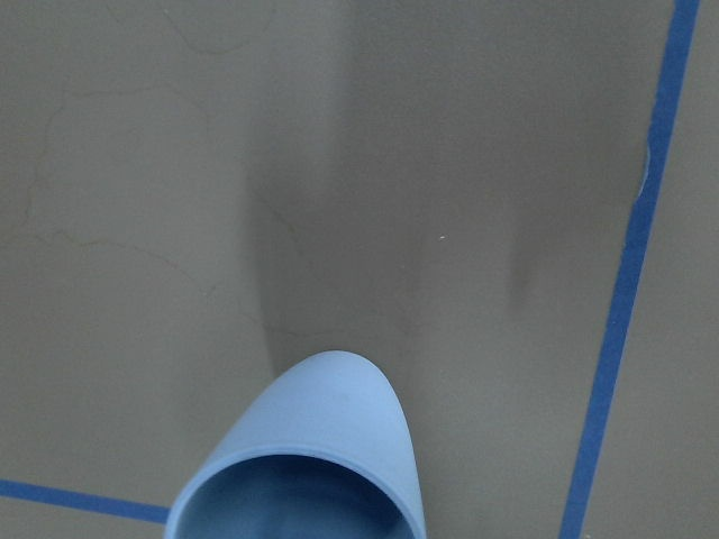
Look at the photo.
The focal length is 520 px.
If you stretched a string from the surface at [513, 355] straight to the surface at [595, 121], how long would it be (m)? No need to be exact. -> 0.11
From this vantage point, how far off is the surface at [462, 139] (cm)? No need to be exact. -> 23
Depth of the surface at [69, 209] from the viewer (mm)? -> 251
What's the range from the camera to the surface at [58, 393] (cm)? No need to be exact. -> 27
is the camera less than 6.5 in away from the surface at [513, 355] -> No
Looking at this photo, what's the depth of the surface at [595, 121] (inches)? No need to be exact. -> 9
